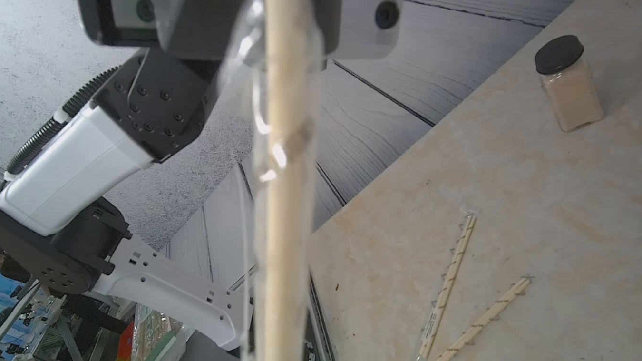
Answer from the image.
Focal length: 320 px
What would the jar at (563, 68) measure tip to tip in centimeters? Roughly 10.5 cm
